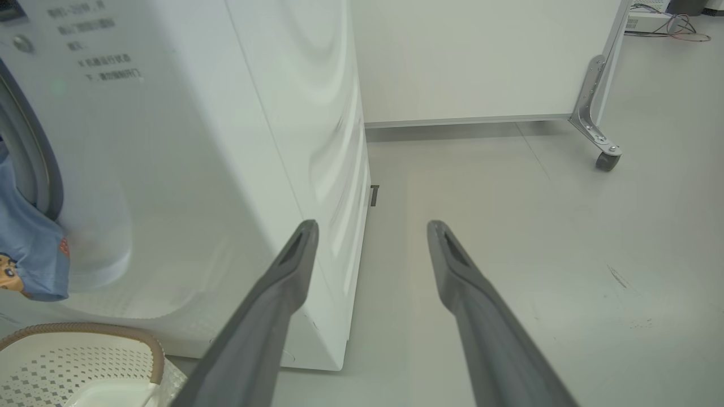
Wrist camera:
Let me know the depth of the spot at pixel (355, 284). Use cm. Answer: 49.8 centimetres
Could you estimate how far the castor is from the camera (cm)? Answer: 64.0 centimetres
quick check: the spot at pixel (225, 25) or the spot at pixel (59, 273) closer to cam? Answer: The spot at pixel (225, 25)
